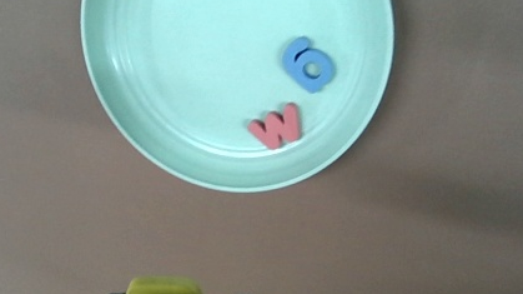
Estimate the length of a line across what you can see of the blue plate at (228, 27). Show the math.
Physical size ≈ 19.6 cm
Opposite edges: (81, 27), (392, 27)
Apparent size = 392 − 81 = 311 px
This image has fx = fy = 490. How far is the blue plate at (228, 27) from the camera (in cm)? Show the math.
Depth = focal length × physical size ÷ apparent size = 490 × 19.6 ÷ 311 = 30.9 cm
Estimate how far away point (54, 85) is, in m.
0.38
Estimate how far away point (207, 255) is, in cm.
40.1
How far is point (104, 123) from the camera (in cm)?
38.0
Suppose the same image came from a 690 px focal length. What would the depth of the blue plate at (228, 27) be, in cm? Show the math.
Depth = focal length × physical size ÷ apparent size = 690 × 19.6 ÷ 311 = 43.5 cm
